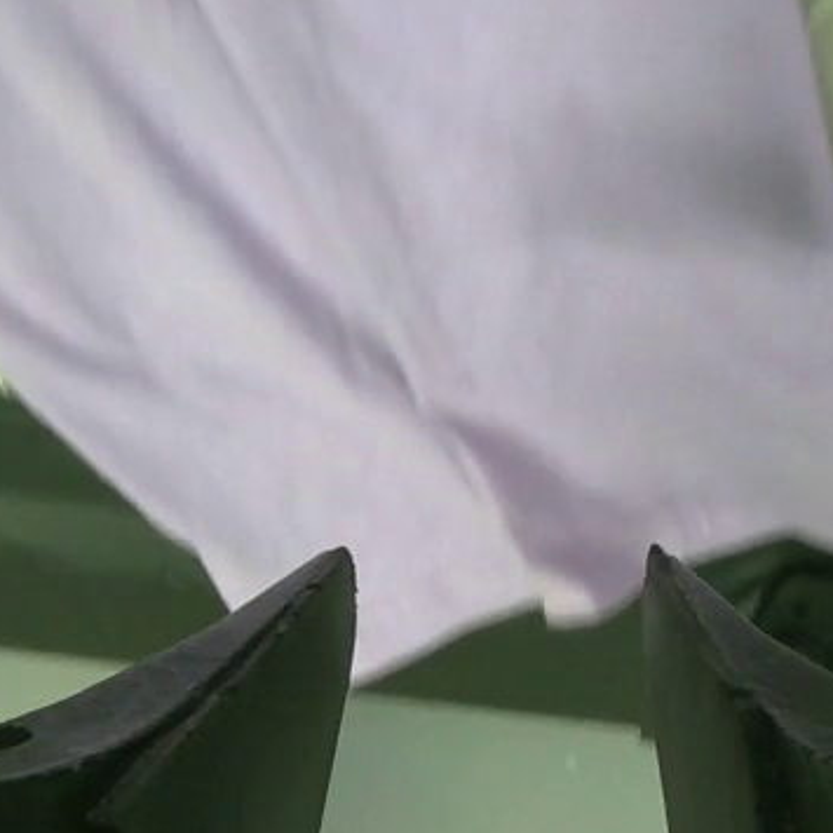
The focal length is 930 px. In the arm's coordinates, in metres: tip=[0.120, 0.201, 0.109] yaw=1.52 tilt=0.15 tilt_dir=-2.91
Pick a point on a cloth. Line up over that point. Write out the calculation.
Cloth: at (407, 231)
Going straight down, the gripper lands at: (528, 260)
Offset right in the picture ≈ -0.029 m
Offset up in the picture ≈ 0.008 m
Picture right, in the arm's axes = (cos(yaw), sin(yaw)) = (cos(1.52), sin(1.52)) = (0.051, 0.999)
Picture up, in the arm's axes = (-sin(yaw), cos(yaw)) = (-0.999, 0.051)
Move = offset right × picture right + offset up × picture up = -0.029 × (0.051, 0.999) + 0.008 × (-0.999, 0.051) = (-0.009, -0.029) m
Goal = tip + move = (0.120, 0.201) + (-0.009, -0.029) = (0.111, 0.172) m
Length of the move = √((-0.009)² + (-0.029)²) = 0.030 m
Lined up already (within 0.02 m)? 0.030 ≥ 0.02, so no
